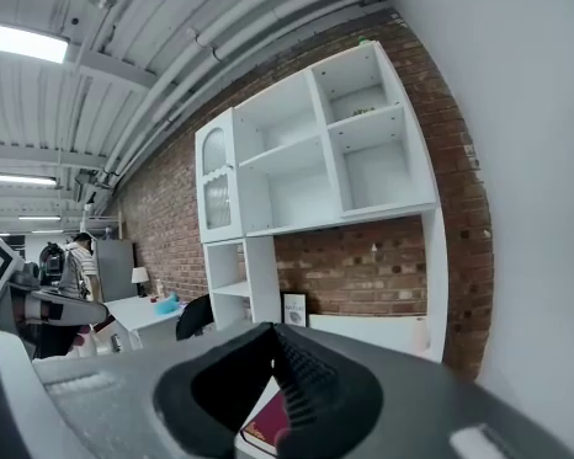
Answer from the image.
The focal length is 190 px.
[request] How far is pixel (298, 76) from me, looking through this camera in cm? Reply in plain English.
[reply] The estimated depth of pixel (298, 76) from the camera is 66.3 centimetres.
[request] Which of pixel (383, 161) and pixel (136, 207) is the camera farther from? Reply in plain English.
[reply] Looking at pixel (383, 161) and pixel (136, 207), the one further back is pixel (136, 207).
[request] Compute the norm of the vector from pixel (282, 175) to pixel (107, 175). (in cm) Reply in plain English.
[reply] Measured point to point, pixel (282, 175) and pixel (107, 175) are 296.5 centimetres apart.
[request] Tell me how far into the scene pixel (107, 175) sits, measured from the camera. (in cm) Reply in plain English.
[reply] Looking through the camera, pixel (107, 175) is about 205.6 centimetres away.
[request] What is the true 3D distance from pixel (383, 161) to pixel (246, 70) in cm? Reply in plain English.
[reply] Going straight from pixel (383, 161) to pixel (246, 70) covers 127.4 centimetres.
